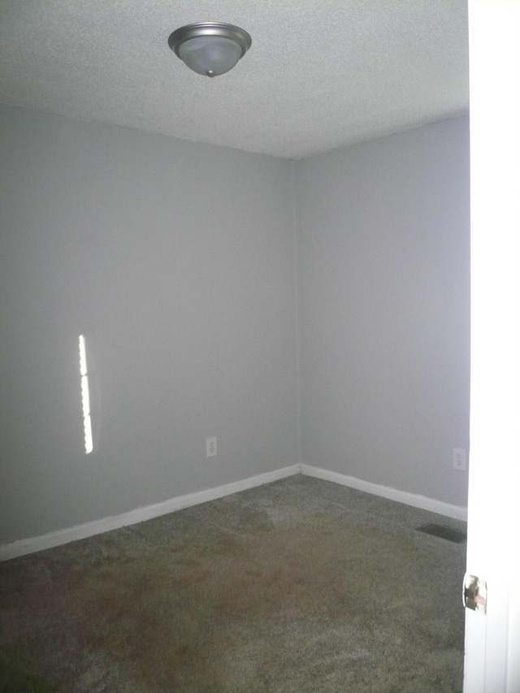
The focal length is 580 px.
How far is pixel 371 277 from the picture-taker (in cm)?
374

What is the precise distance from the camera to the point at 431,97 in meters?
2.88

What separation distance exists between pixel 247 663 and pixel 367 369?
213cm

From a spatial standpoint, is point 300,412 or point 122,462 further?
point 300,412

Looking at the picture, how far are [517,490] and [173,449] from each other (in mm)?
2930

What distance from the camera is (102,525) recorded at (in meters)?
3.28

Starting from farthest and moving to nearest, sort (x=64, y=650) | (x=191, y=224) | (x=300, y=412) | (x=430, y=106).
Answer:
(x=300, y=412)
(x=191, y=224)
(x=430, y=106)
(x=64, y=650)

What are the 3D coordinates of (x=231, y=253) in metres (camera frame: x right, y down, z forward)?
(-0.19, -0.61, 3.82)

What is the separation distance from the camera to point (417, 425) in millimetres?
3570

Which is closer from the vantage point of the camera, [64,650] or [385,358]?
[64,650]

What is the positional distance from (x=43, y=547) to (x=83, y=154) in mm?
2089

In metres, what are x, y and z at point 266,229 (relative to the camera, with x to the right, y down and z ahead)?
(0.04, -0.80, 4.01)

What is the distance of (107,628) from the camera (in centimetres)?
231

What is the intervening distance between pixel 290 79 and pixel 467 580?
2275mm

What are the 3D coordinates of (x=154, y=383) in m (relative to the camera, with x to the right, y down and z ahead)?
(-0.63, 0.22, 3.49)

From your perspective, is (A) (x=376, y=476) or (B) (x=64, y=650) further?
(A) (x=376, y=476)

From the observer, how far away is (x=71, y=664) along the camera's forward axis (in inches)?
82.2

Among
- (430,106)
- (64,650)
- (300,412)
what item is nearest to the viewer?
(64,650)

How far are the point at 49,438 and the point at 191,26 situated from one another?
6.85 ft

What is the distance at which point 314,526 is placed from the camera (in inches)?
129

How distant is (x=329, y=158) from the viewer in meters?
3.92

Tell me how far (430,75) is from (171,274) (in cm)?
177

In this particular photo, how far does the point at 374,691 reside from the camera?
1910 mm
